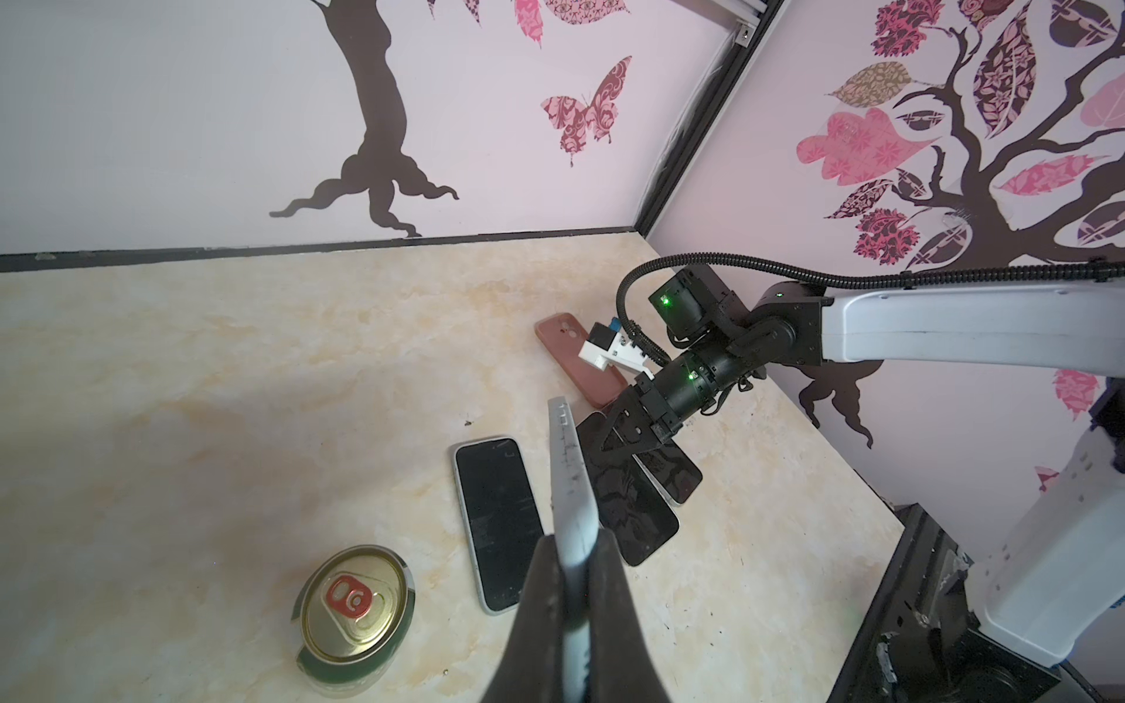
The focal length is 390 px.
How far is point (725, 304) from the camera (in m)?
0.40
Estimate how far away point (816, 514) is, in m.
0.57
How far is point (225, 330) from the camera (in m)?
0.41
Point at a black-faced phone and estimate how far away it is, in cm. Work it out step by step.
Position in the image: (494, 489)
Endpoints: (466, 531), (539, 516)
Apparent size = sqrt((539 - 466)^2 + (531 - 516)^2) = 75 px
Physical size: about 7.2 cm
Depth = focal length * physical size / apparent size = 390 * 7.2 / 75 = 37.4 cm
